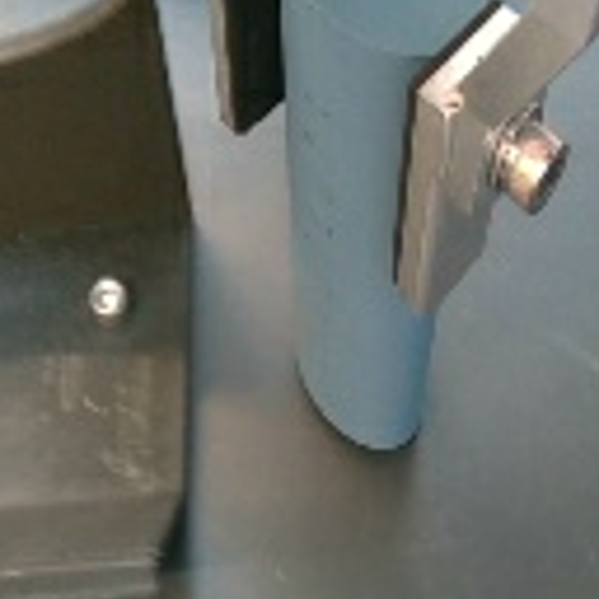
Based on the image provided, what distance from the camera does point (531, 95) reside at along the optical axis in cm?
10.6

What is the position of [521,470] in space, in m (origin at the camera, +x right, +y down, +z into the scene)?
(0.060, 0.035, 0.195)

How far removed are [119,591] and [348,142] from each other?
82 mm

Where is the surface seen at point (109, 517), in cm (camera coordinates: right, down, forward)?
(-4.6, 3.9, 17.6)

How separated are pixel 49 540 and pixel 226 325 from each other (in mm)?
74

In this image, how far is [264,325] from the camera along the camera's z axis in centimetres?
21.9

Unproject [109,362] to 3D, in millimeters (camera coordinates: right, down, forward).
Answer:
(-53, 13, 207)

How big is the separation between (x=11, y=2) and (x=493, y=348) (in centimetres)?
21.5

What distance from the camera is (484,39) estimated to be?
11.4 cm

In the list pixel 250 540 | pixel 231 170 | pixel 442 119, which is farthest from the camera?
pixel 231 170

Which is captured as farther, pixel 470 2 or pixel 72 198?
pixel 72 198

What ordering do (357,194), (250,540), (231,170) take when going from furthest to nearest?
(231,170)
(250,540)
(357,194)

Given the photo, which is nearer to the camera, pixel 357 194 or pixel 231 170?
pixel 357 194

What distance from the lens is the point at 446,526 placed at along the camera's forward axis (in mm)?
189

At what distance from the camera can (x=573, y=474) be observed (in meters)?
0.194

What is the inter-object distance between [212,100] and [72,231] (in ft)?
0.214

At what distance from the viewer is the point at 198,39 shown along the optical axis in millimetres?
279

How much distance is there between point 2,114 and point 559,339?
0.539 ft

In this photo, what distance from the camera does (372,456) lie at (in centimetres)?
19.9

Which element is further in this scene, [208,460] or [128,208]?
[128,208]

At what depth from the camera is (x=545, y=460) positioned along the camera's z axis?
196 mm

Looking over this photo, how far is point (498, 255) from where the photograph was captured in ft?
0.747

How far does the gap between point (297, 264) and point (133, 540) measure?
0.059 metres
